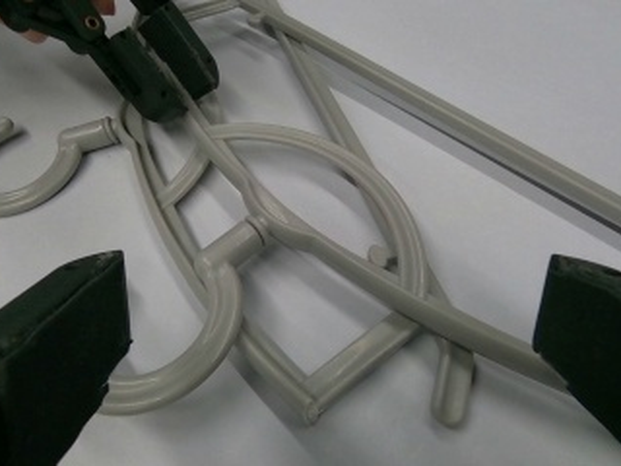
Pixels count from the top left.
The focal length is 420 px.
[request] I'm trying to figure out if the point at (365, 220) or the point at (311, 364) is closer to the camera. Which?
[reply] The point at (311, 364).
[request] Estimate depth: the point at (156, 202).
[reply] 0.183 m.
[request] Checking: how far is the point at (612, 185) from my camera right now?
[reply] 0.186 m.
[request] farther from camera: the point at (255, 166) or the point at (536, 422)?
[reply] The point at (255, 166).
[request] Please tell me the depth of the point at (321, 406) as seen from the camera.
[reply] 0.133 m.
